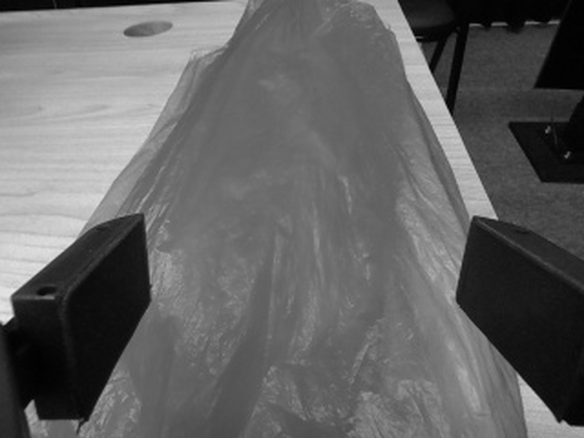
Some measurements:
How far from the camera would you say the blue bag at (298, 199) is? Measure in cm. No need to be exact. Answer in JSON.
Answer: {"answer_cm": 18}
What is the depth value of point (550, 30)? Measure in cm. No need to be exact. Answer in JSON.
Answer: {"answer_cm": 192}
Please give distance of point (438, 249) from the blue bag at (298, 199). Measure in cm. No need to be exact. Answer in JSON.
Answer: {"answer_cm": 6}
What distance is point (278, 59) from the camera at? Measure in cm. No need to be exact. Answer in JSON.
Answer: {"answer_cm": 27}
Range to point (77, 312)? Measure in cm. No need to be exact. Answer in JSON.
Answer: {"answer_cm": 6}
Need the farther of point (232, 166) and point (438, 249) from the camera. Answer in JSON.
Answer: {"answer": "point (232, 166)"}
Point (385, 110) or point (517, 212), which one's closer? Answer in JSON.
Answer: {"answer": "point (385, 110)"}
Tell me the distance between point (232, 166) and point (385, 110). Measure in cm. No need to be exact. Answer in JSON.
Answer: {"answer_cm": 10}
